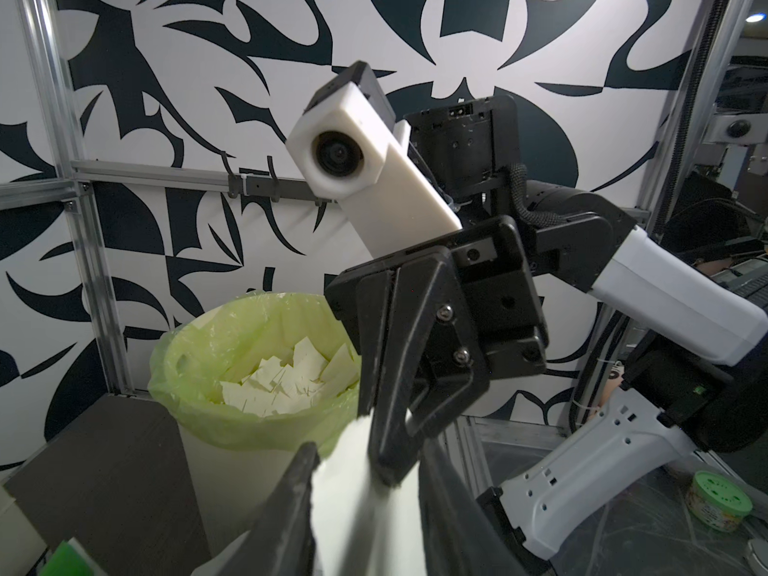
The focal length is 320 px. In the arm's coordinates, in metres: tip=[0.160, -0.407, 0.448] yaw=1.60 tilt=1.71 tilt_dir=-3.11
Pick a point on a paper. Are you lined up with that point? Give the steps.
Paper: at (347, 509)
Where the gripper would land if lowered straight down: (364, 461)
Gap right in the image ≈ -0.005 m
Gap up in the image ≈ -0.010 m
Image right, in the arm's axes = (cos(yaw), sin(yaw)) = (cos(1.60), sin(1.60)) = (-0.029, 1.000)
Image up, in the arm's axes = (-sin(yaw), cos(yaw)) = (-1.000, -0.029)
Move = gap right × image right + gap up × image up = -0.005 × (-0.029, 1.000) + (-0.010) × (-1.000, -0.029) = (0.010, -0.005) m
Target = tip + move = (0.160, -0.407) + (0.010, -0.005) = (0.170, -0.412) m
Distance to move = √(0.010² + (-0.005)²) = 0.011 m
Lined up (within 0.02 m)? 0.011 < 0.02, so yes
